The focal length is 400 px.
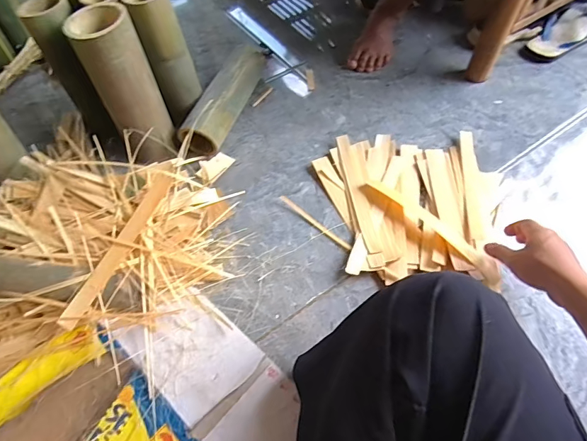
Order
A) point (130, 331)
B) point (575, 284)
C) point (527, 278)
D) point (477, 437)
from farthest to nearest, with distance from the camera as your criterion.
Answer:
point (130, 331) > point (527, 278) > point (575, 284) > point (477, 437)

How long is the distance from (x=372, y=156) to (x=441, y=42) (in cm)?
45.3

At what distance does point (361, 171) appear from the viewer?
78.1cm

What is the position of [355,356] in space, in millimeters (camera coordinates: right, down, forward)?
(67, 147, 443)

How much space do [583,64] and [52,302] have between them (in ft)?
4.040

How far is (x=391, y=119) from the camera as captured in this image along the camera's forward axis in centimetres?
87.1

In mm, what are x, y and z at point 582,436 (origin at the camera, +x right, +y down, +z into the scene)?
(256, 191, 374)

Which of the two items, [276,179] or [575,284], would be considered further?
[276,179]

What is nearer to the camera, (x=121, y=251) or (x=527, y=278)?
(x=527, y=278)

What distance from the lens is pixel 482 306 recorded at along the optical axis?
1.284ft

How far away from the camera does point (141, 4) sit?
25.69 inches

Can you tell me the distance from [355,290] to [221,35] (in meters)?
0.766

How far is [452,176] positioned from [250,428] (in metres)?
0.555

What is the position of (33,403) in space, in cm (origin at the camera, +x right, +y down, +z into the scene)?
(-35.8, 25.0, 54.6)

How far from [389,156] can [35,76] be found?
888mm

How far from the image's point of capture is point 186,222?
2.211 ft

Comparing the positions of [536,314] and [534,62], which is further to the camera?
[534,62]

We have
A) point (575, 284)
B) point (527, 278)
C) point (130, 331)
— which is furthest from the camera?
point (130, 331)

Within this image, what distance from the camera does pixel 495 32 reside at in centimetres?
84.5

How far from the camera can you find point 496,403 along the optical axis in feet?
1.177

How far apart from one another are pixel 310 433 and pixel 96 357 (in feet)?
1.082

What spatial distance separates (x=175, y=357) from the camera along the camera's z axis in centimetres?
59.9

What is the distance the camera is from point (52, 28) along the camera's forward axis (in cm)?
65.1
